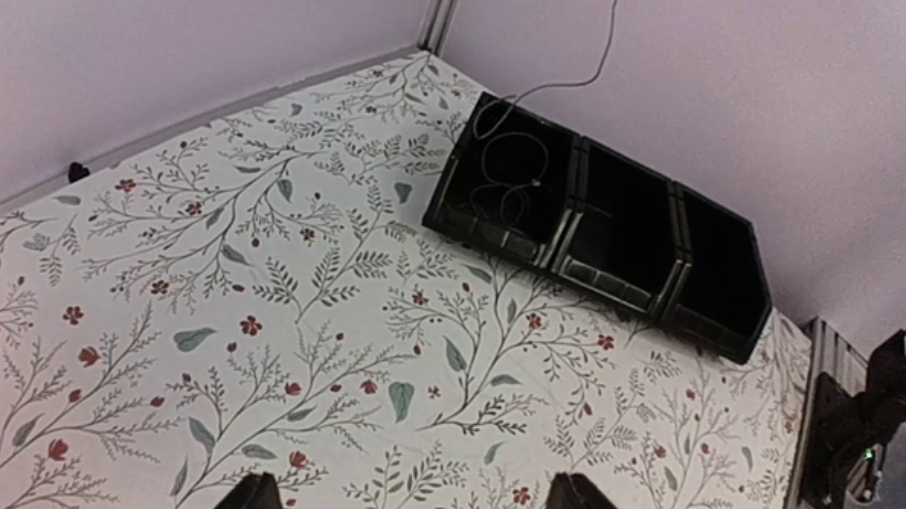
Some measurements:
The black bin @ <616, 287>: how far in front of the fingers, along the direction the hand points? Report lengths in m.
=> 0.328 m.
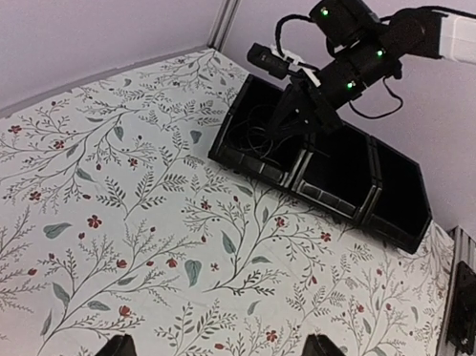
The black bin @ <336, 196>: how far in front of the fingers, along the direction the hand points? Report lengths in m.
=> 0.336 m.
